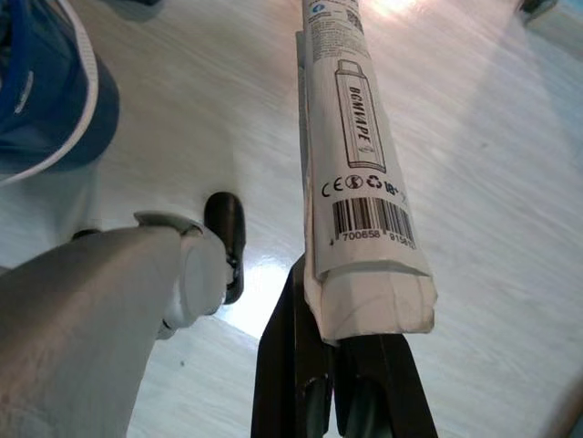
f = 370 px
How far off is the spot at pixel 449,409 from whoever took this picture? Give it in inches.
27.9 in
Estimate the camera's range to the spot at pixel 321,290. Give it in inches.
3.0 in
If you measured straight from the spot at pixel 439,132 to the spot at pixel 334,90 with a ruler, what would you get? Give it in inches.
24.3 in
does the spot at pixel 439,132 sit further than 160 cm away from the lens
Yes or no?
no
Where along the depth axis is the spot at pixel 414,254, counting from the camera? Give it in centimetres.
7.9 cm
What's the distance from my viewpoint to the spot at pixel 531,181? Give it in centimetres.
68.8 cm
